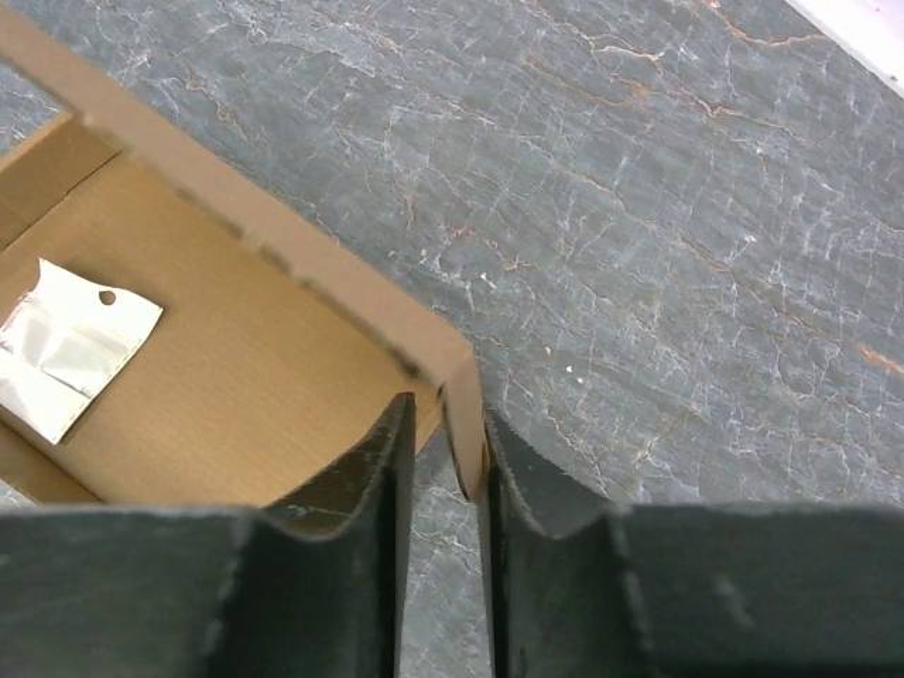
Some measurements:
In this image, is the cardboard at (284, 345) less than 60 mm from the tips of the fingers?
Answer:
No.
